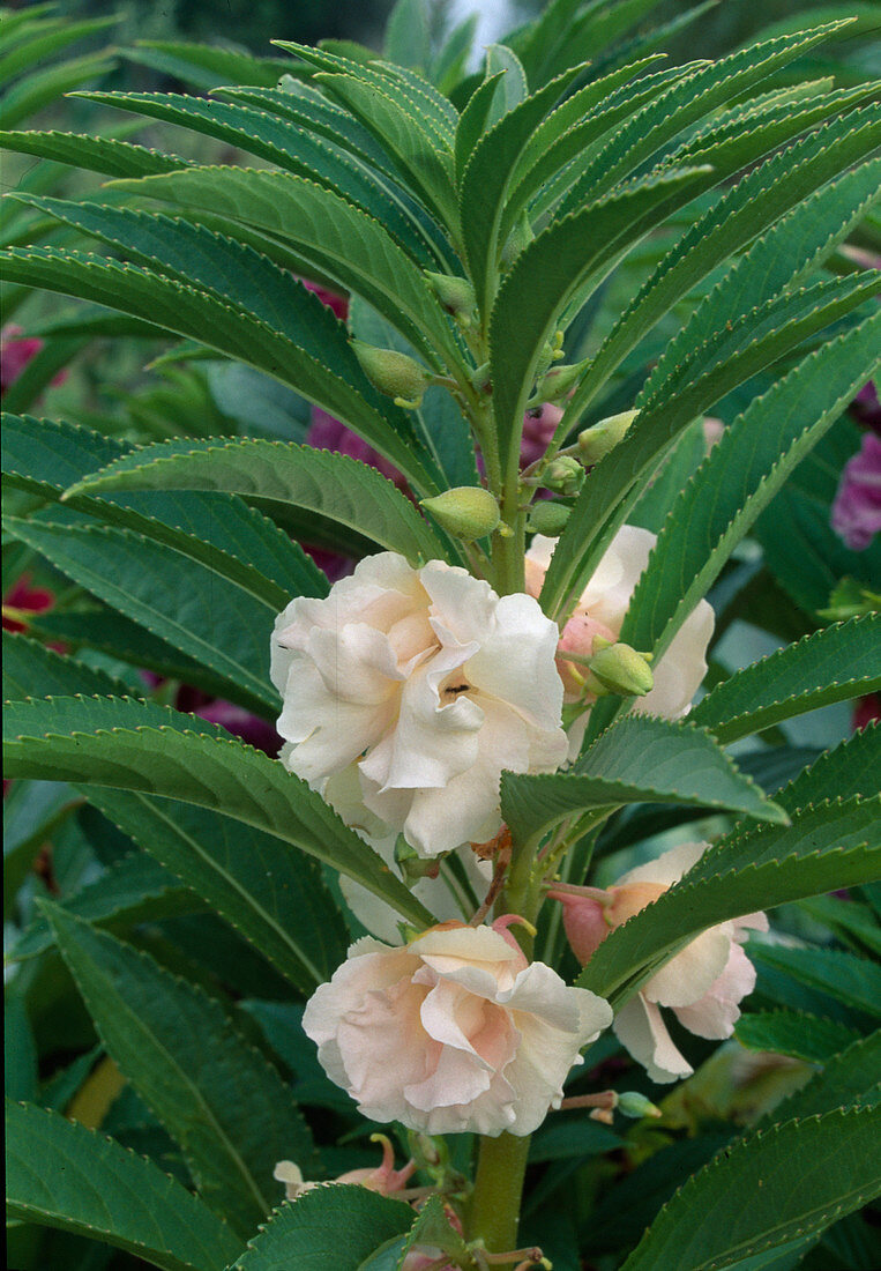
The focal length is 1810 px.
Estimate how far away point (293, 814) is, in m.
0.264
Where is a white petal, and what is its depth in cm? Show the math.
Location: (649, 1040)
Endpoints: (625, 1004), (676, 1079)
Size in pixels = sqrt((676 - 625)^2 + (1079 - 1004)^2) = 91 px
Physical size: about 1.5 cm
Depth = focal length * physical size / size in pixels = 1810 * 1.5 / 91 = 29.8 cm
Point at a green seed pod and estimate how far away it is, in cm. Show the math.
Location: (393, 372)
Endpoints: (352, 343), (422, 394)
Size in pixels = sqrt((422 - 352)^2 + (394 - 343)^2) = 87 px
Physical size: about 1.4 cm
Depth = focal length * physical size / size in pixels = 1810 * 1.4 / 87 = 29.1 cm
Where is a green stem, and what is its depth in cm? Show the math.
Location: (498, 1193)
Endpoints: (490, 1253), (507, 1134)
Size in pixels = sqrt((507 - 490)^2 + (1253 - 1134)^2) = 120 px
Physical size: about 2.0 cm
Depth = focal length * physical size / size in pixels = 1810 * 2.0 / 120 = 30.2 cm
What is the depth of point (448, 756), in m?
0.256
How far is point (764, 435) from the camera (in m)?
0.302
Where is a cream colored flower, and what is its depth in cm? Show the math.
Location: (450, 1032)
Endpoints: (304, 1019), (590, 1040)
Size in pixels = sqrt((590 - 304)^2 + (1040 - 1019)^2) = 287 px
Physical size: about 4.2 cm
Depth = focal length * physical size / size in pixels = 1810 * 4.2 / 287 = 26.5 cm
